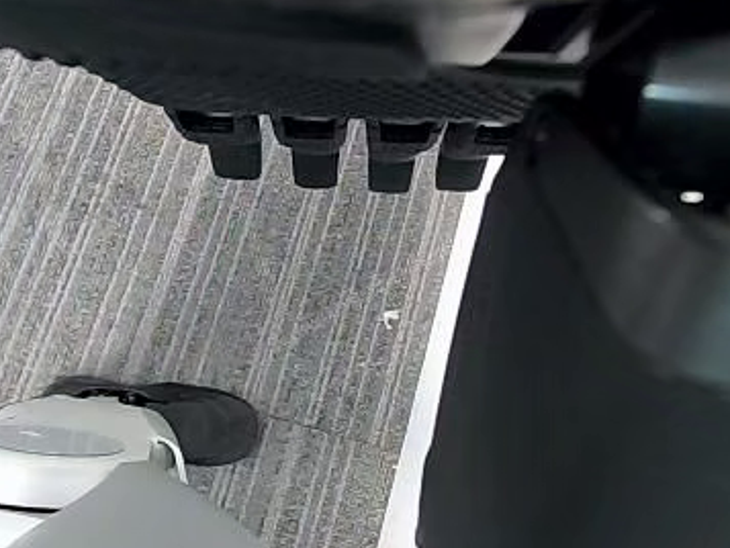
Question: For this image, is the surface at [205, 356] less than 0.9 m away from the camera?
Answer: yes

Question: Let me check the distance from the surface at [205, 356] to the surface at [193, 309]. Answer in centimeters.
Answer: 4.7 cm

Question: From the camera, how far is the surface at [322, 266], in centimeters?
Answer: 62.4 cm

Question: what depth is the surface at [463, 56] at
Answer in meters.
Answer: 0.062 m

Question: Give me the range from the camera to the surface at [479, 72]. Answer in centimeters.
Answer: 6.9 cm

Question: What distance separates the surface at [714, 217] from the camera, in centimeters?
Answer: 4.4 cm

